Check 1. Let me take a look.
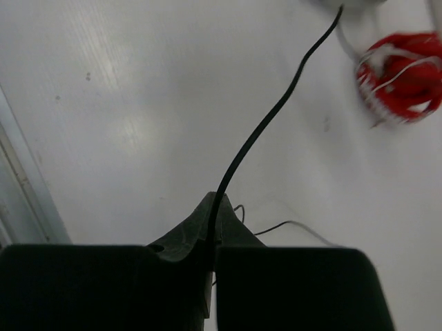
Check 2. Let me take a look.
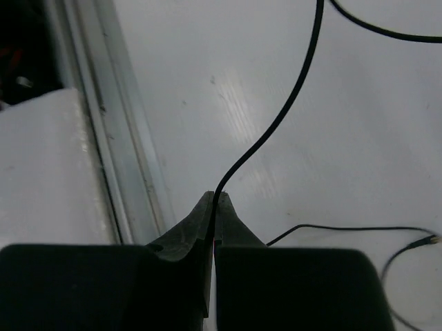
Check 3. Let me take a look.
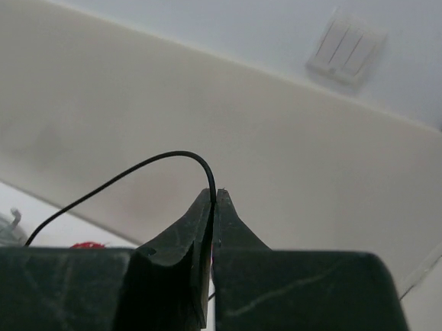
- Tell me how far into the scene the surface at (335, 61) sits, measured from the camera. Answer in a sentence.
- The distance from the camera to the surface at (335, 61) is 46.6cm.
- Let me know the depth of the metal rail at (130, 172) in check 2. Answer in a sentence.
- The metal rail at (130, 172) in check 2 lies at roughly 28.6cm from the camera.
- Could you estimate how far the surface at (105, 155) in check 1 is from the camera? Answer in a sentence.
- By my estimate, the surface at (105, 155) in check 1 is 31.1cm from the camera.
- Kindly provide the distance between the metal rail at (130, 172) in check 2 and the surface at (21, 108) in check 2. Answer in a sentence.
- The distance separating the metal rail at (130, 172) in check 2 and the surface at (21, 108) in check 2 is roughly 15.1cm.
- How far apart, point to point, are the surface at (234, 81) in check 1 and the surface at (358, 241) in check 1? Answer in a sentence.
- A string stretched from the surface at (234, 81) in check 1 to the surface at (358, 241) in check 1 would measure 32.7cm.
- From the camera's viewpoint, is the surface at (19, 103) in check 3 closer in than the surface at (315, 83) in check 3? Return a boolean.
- false
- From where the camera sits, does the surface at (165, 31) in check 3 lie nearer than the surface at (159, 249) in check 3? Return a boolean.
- false
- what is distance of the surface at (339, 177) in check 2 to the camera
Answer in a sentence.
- Measured from the camera, the surface at (339, 177) in check 2 is 26.2cm away.
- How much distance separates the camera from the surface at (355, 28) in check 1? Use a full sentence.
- The camera's distance to the surface at (355, 28) in check 1 comes out to 44.5cm.
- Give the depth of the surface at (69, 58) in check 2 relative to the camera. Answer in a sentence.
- The image puts the surface at (69, 58) in check 2 at a depth of 31.9cm.
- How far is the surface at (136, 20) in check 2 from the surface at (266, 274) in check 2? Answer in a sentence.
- A straight line from the surface at (136, 20) in check 2 to the surface at (266, 274) in check 2 would be 36.0cm long.
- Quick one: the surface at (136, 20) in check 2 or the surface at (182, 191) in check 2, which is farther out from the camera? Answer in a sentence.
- Comparing how far the surface at (182, 191) in check 2 and the surface at (136, 20) in check 2 are from the camera, the farther is the surface at (136, 20) in check 2.
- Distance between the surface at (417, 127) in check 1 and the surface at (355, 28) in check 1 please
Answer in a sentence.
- The surface at (417, 127) in check 1 and the surface at (355, 28) in check 1 are 21.8cm apart.
